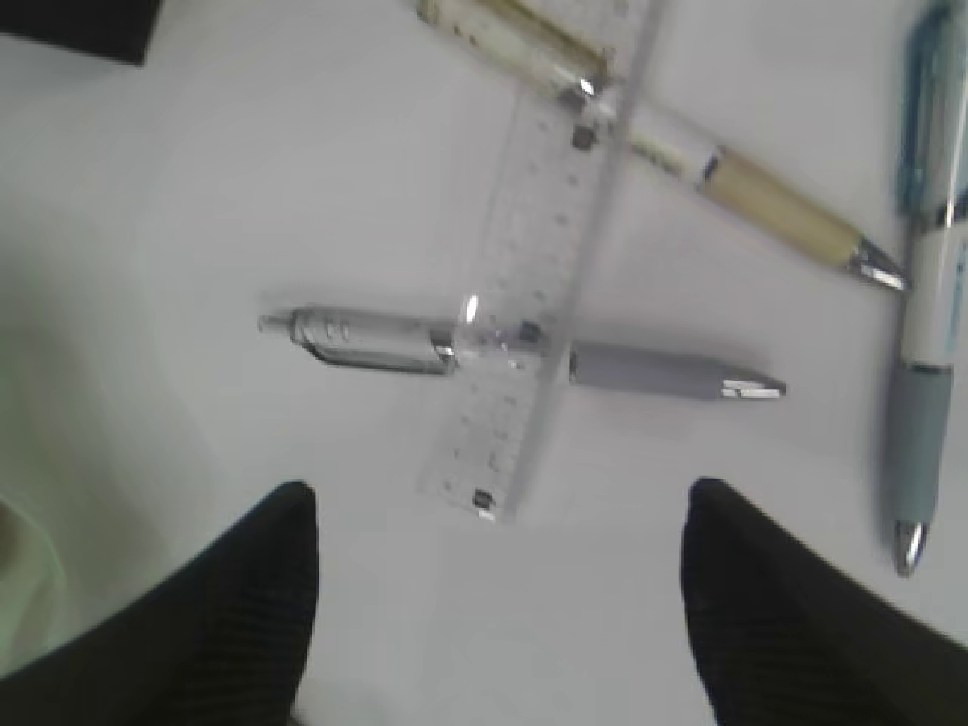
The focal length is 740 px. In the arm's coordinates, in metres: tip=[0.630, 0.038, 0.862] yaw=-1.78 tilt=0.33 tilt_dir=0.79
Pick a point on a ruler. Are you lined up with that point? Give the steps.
Ruler: at (536, 257)
Spot straight below the gripper: (586, 389)
Gap right in the image ~ -0.015 m
Gap up in the image ~ 0.037 m
Image right, in the arm's axes = (cos(yaw), sin(yaw)) = (cos(-1.78), sin(-1.78)) = (-0.208, -0.978)
Image up, in the arm's axes = (-sin(yaw), cos(yaw)) = (0.978, -0.208)
Move = gap right * image right + gap up * image up = -0.015 * (-0.208, -0.978) + 0.037 * (0.978, -0.208) = (0.039, 0.007) m
New position = tip + move = (0.630, 0.038) + (0.039, 0.007) = (0.669, 0.045) m
Distance to move = sqrt(0.039**2 + 0.007**2) = 0.040 m
Lined up (within 0.02 m)? 0.040 >= 0.02, so no
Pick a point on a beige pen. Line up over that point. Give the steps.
Beige pen: at (766, 204)
Spot straight below the gripper: (586, 389)
Gap right in the image ~ 0.043 m
Gap up in the image ~ 0.052 m
Image right, in the arm's axes = (cos(yaw), sin(yaw)) = (cos(-1.78), sin(-1.78)) = (-0.208, -0.978)
Image up, in the arm's axes = (-sin(yaw), cos(yaw)) = (0.978, -0.208)
Move = gap right * image right + gap up * image up = 0.043 * (-0.208, -0.978) + 0.052 * (0.978, -0.208) = (0.042, -0.053) m
New position = tip + move = (0.630, 0.038) + (0.042, -0.053) = (0.672, -0.015) m
Distance to move = sqrt(0.042**2 + (-0.053)**2) = 0.068 m
Lined up to begin with (within 0.02 m)? 0.068 >= 0.02, so no
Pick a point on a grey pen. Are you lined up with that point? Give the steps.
Grey pen: at (651, 369)
Spot straight below the gripper: (586, 389)
Gap right in the image ~ 0.018 m
Gap up in the image ~ 0.009 m
Image right, in the arm's axes = (cos(yaw), sin(yaw)) = (cos(-1.78), sin(-1.78)) = (-0.208, -0.978)
Image up, in the arm's axes = (-sin(yaw), cos(yaw)) = (0.978, -0.208)
Move = gap right * image right + gap up * image up = 0.018 * (-0.208, -0.978) + 0.009 * (0.978, -0.208) = (0.005, -0.019) m
New position = tip + move = (0.630, 0.038) + (0.005, -0.019) = (0.635, 0.019) m
Distance to move = sqrt(0.005**2 + (-0.019)**2) = 0.01965 m
Lined up (within 0.02 m)? 0.01965 < 0.02, so yes
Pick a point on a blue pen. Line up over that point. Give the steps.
Blue pen: at (926, 347)
Spot straight below the gripper: (586, 389)
Gap right in the image ~ 0.081 m
Gap up in the image ~ 0.018 m
Image right, in the arm's axes = (cos(yaw), sin(yaw)) = (cos(-1.78), sin(-1.78)) = (-0.208, -0.978)
Image up, in the arm's axes = (-sin(yaw), cos(yaw)) = (0.978, -0.208)
Move = gap right * image right + gap up * image up = 0.081 * (-0.208, -0.978) + 0.018 * (0.978, -0.208) = (0.001, -0.083) m
New position = tip + move = (0.630, 0.038) + (0.001, -0.083) = (0.631, -0.045) m
Distance to move = sqrt(0.001**2 + (-0.083)**2) = 0.083 m
Lined up to begin with (within 0.02 m)? 0.083 >= 0.02, so no
